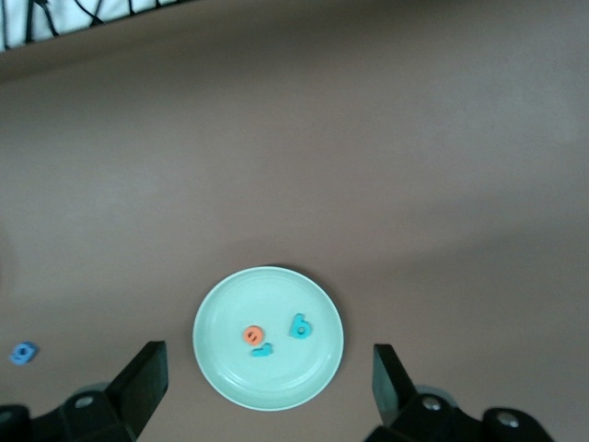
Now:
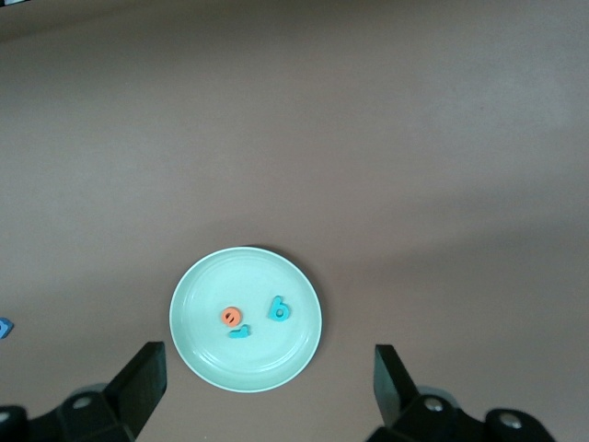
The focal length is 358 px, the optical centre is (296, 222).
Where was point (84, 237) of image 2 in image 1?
[108, 260]
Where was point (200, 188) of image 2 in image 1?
[221, 210]
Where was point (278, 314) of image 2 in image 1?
[299, 332]
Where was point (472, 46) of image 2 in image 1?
[481, 68]
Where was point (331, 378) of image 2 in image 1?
[353, 395]
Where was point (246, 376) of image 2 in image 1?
[269, 394]
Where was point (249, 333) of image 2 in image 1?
[272, 351]
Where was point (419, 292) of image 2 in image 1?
[437, 306]
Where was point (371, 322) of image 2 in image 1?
[391, 337]
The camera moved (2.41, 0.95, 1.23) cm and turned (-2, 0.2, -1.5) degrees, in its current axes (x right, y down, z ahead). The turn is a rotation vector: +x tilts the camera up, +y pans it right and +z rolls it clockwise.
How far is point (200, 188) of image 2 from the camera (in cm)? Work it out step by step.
Same point in image 1: (221, 210)
Lens distortion: small
With the camera's turn undone = (221, 210) rotated by (2, -0.2, 1.5) degrees = (220, 195)
Shift in x = 220 - 200 = 20 px
Pixels from centre = 220 - 296 = -76 px
Depth = (focal length · move right - pixels from centre · move ahead) / shift = (358 · 2.41 - (-76) · 1.23) / 20 = (862.78 - (-93.48)) / 20 = 956.26 / 20 = 47.8 cm
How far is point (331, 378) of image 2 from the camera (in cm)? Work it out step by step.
Same point in image 1: (353, 395)
Lens distortion: small
With the camera's turn undone = (353, 395) rotated by (2, -0.2, 1.5) degrees = (347, 381)
Shift in x = 347 - 331 = 16 px
Pixels from centre = 347 - 296 = 51 px
Depth = (focal length · move right - pixels from centre · move ahead) / shift = (358 · 2.41 - 51 · 1.23) / 16 = (862.78 - 62.73) / 16 = 800.05 / 16 = 50.0 cm
